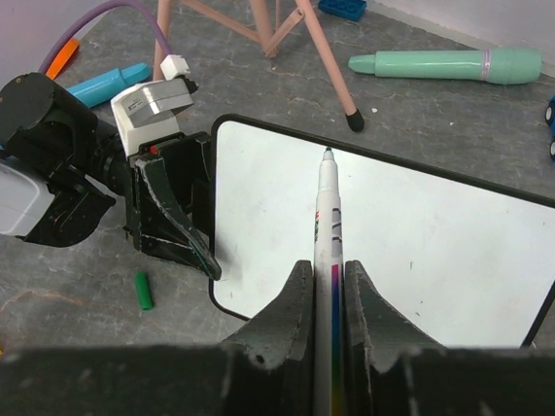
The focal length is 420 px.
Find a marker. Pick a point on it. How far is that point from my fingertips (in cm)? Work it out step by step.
Where the fingertips would meet: at (332, 269), depth ≈ 14.9 cm
Marker: at (505, 66), depth ≈ 50.2 cm
Ahead = object depth - fingertip depth = 50.2 - 14.9 = 35.3 cm
Right of the fingertips ≈ 20.5 cm
Down from the fingertips ≈ -20.3 cm
Total distance = √(ahead² + right² + down²) = √(35.3² + 20.5² + (-20.3)²) = 45.6 cm
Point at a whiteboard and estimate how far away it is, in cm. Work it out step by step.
Pixel: (466, 244)
Edge pixels: (214, 209), (553, 297)
Span in the image = √((553 - 214)² + (297 - 209)²) = 350 px
True span ≈ 29.5 cm
Distance from the camera = focal length · true span / span in the image = 420 · 29.5 / 350 = 35.4 cm
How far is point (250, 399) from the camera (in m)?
0.033
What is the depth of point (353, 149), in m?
0.322
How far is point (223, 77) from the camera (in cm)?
58.5
